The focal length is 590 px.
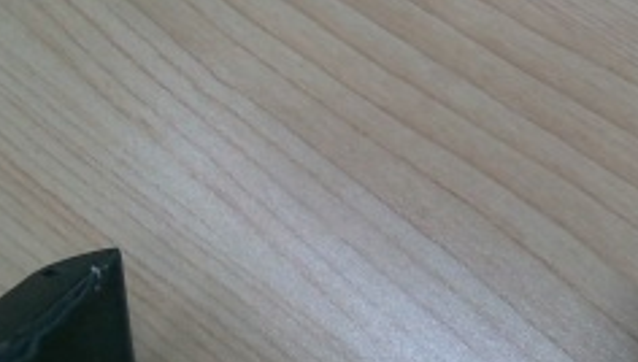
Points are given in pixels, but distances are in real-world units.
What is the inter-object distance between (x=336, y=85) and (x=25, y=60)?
7.0 centimetres

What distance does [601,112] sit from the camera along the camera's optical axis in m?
0.120

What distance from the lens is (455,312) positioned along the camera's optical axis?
0.327 ft

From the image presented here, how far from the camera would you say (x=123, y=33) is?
5.53 inches

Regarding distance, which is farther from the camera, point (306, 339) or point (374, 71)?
point (374, 71)

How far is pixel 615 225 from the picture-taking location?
0.106 m

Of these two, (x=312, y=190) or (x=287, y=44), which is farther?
(x=287, y=44)

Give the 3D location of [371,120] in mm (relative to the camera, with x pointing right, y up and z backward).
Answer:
(11, 12, -123)

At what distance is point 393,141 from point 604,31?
5.7 cm

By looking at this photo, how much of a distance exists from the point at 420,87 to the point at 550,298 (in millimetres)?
52

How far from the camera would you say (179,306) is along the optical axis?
104 mm

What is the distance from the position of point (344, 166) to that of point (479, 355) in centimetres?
4.5

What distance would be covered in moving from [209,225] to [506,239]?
0.056m

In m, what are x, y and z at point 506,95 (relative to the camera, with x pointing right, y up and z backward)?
(0.040, 0.018, -0.124)

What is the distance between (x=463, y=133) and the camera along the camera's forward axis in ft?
0.391

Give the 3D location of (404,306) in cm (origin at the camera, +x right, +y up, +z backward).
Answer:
(1.5, -2.2, -10.1)

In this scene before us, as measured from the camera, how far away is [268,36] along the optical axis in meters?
0.137

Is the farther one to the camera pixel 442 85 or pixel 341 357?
pixel 442 85

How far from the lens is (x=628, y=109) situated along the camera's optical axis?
0.394 ft

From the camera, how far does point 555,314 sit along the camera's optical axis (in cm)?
9.8
